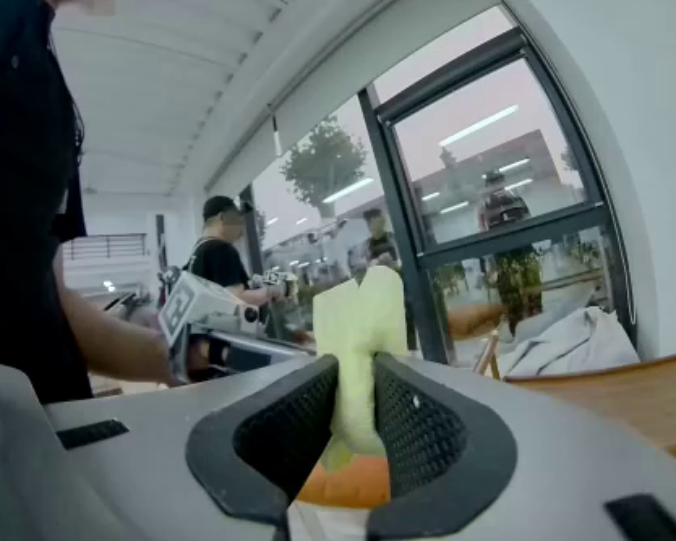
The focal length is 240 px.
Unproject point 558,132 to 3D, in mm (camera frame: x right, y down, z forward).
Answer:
(900, -542, 682)

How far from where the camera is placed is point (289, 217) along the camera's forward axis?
198.3 cm

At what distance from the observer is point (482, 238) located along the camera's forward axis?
966 millimetres

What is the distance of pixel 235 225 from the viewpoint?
4.097 ft

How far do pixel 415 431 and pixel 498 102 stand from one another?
4.218ft

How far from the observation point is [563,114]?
624 millimetres

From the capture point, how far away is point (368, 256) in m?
1.512

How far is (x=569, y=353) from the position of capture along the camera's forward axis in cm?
63.5

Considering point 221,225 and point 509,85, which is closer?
point 509,85

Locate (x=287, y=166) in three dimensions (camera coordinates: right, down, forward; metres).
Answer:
(-0.419, -0.843, 1.872)

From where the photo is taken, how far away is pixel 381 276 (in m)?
0.122

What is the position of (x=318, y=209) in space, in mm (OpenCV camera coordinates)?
(-143, -437, 1733)

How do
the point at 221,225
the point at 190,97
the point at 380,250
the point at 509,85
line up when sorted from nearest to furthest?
1. the point at 509,85
2. the point at 221,225
3. the point at 380,250
4. the point at 190,97

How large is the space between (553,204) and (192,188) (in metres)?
3.744

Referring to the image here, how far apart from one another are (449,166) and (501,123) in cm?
31.3

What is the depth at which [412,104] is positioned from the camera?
1069 mm

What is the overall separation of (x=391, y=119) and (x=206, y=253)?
3.889ft

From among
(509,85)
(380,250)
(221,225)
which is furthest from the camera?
(380,250)

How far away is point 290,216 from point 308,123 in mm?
742

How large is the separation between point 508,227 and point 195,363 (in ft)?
3.618

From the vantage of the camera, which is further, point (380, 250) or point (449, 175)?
point (380, 250)

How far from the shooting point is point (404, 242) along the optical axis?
1.196 m

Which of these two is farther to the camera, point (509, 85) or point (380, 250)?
point (380, 250)
